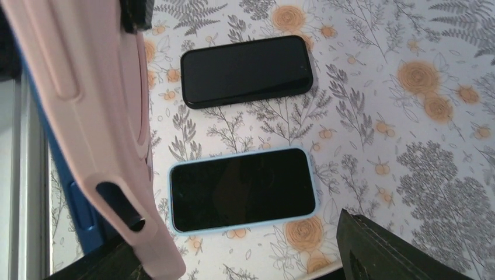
Q1. In a mirrored copy of this image, which would be further left, the blue-cased phone located at (239, 191) or the pink-cased phone located at (84, 58)?
A1. The blue-cased phone

Q2. If the pink-cased phone located at (84, 58) and the blue-cased phone located at (239, 191) were swept leftward together in the camera's view, which of the blue-cased phone located at (239, 191) or the pink-cased phone located at (84, 58) would be at the back, liable to be bumped from behind?
A2. The blue-cased phone

Q3. If a cord tied at the lens exactly reached the blue-cased phone located at (239, 191), would it be too short for the pink-cased phone located at (84, 58)?
A3. No

Q4. Which of the blue-cased phone located at (239, 191) or the pink-cased phone located at (84, 58) could a straight wire from the camera reach only using the longer length?
A4. The blue-cased phone

